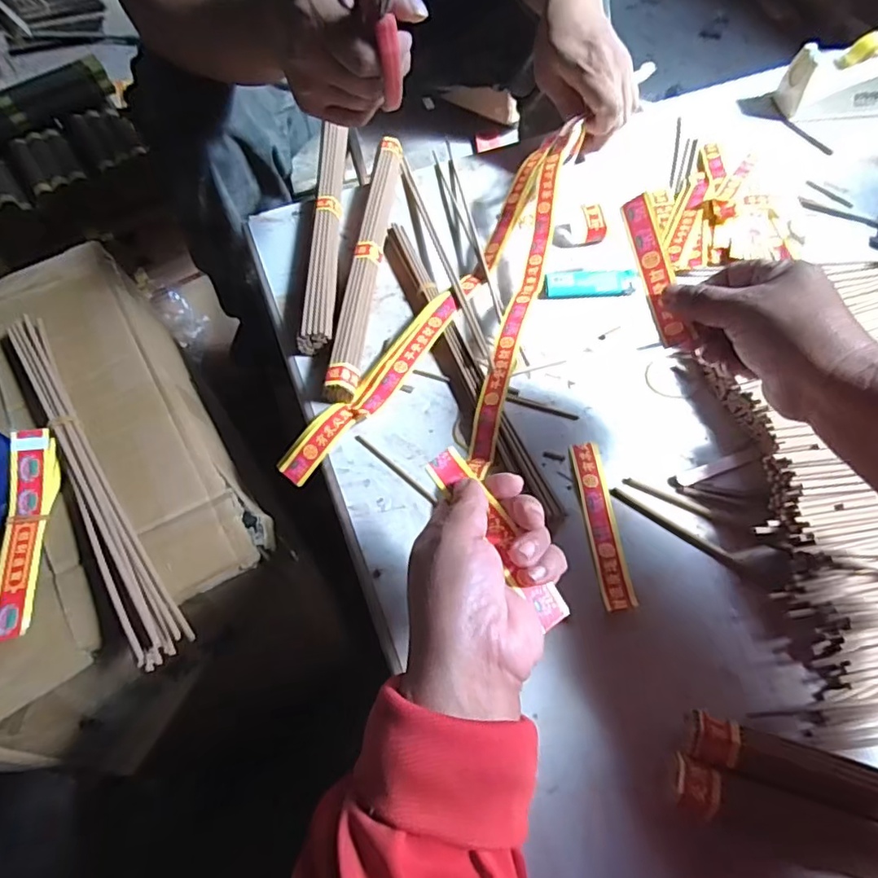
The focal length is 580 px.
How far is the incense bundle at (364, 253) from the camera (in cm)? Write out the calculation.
Opposite edges: (396, 138), (337, 401)
Actual span ≈ 24.3 cm
Span in pixels = √((396 − 337)² + (401 − 138)²) = 270 px
Depth = focal length × actual span ÷ span in pixels = 580 × 24.3 ÷ 270 = 52.2 cm
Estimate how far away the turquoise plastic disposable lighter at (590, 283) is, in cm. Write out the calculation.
Opposite edges: (543, 285), (637, 280)
Actual span ≈ 8.1 cm
Span in pixels = √((637 − 543)² + (285 − 280)²) = 94 px
Depth = focal length × actual span ÷ span in pixels = 580 × 8.1 ÷ 94 = 50.0 cm
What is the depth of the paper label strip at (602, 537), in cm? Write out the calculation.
Opposite edges: (580, 443), (622, 611)
Actual span ≈ 11.8 cm
Span in pixels = √((622 − 580)² + (611 − 443)²) = 173 px
Depth = focal length × actual span ÷ span in pixels = 580 × 11.8 ÷ 173 = 39.6 cm
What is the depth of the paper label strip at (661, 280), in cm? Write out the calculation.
Opposite edges: (631, 199), (680, 348)
Actual span ≈ 9.7 cm
Span in pixels = √((680 − 631)² + (348 − 199)²) = 157 px
Depth = focal length × actual span ÷ span in pixels = 580 × 9.7 ÷ 157 = 35.8 cm
